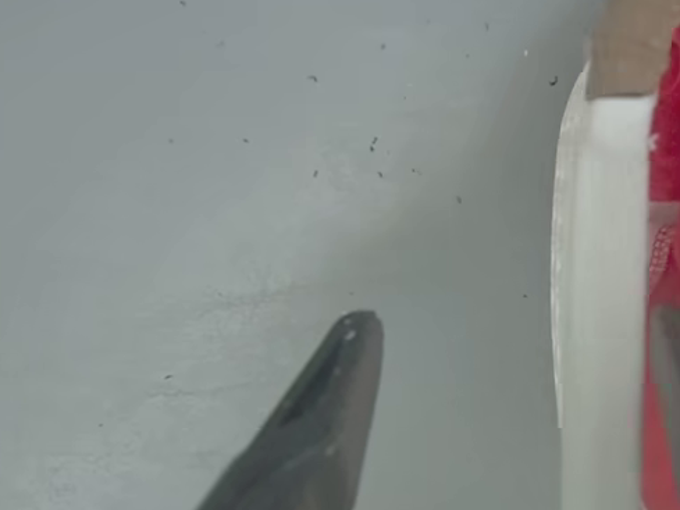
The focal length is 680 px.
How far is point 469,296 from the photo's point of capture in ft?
0.78

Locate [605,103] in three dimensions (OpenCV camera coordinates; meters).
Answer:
(0.039, -0.023, 0.098)

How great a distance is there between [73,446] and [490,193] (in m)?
0.17

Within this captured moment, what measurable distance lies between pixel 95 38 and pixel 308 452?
8.11 inches

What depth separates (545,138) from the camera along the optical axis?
229 mm

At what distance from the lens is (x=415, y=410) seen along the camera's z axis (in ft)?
0.81

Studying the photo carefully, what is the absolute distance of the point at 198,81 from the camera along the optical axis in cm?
25.0

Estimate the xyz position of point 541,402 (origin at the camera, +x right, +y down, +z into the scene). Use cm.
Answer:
(7.1, 5.4, 23.8)

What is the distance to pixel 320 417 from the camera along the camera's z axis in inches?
3.46

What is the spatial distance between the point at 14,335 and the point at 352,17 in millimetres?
158

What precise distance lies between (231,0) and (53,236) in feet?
0.32

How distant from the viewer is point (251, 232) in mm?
250

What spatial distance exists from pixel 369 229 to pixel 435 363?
0.173 feet

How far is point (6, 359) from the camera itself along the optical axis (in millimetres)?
268

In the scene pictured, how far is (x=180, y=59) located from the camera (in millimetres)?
250

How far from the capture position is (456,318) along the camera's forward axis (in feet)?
0.79

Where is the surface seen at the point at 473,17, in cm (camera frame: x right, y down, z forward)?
(4.6, -8.3, 23.6)

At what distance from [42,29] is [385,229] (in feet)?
0.41
